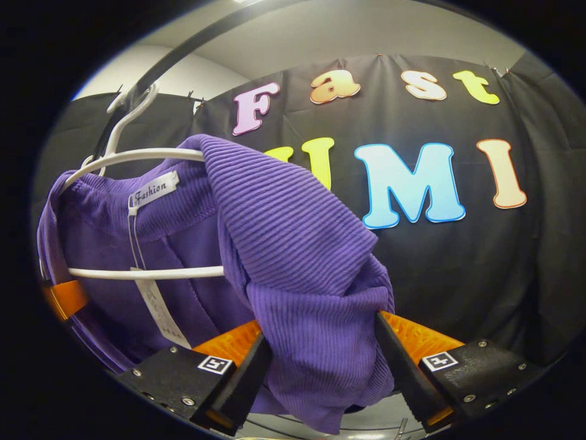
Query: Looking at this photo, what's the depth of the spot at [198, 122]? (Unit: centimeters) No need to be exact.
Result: 102 centimetres
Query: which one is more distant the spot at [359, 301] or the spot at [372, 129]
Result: the spot at [372, 129]
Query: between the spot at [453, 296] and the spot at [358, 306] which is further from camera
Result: the spot at [453, 296]
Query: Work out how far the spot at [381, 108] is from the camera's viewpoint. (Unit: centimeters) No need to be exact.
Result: 61 centimetres
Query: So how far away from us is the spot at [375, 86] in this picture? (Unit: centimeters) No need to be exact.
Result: 61 centimetres
